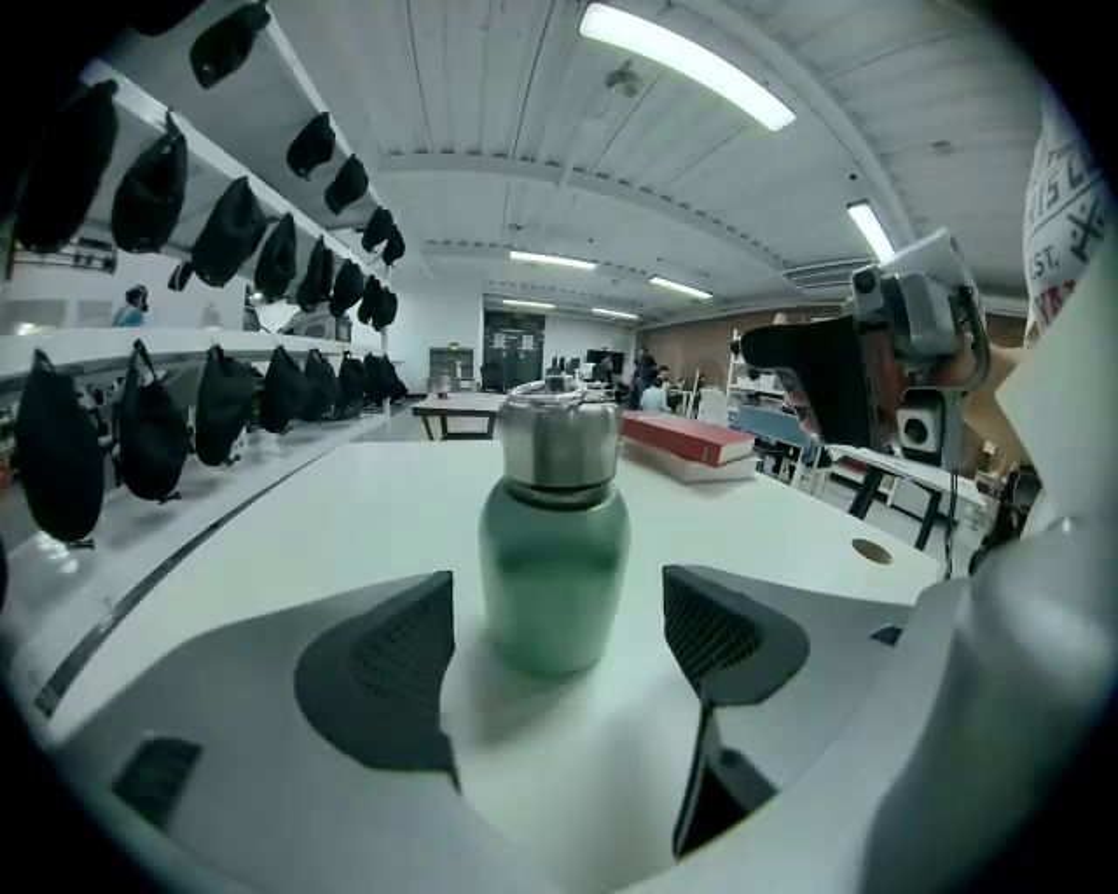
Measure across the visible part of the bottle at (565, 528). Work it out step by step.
Physical size ≈ 6.0 cm
Opposite edges: (479, 528), (628, 528)
Size in pixels = 628 - 479 = 149 px
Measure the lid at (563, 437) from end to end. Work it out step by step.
Physical size ≈ 4.2 cm
Opposite edges: (501, 429), (618, 444)
Size in pixels = √((618 - 501)² + (444 - 429)²) = 118 px
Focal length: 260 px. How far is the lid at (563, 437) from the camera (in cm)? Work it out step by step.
Depth = focal length · physical size / size in pixels = 260 · 4.2 / 118 = 9.3 cm
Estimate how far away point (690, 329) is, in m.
4.46
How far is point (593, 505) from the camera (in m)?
0.10
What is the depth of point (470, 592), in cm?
16.9
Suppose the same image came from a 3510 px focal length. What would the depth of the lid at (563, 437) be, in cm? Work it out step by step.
Depth = focal length · physical size / size in pixels = 3510 · 4.2 / 118 = 124.9 cm
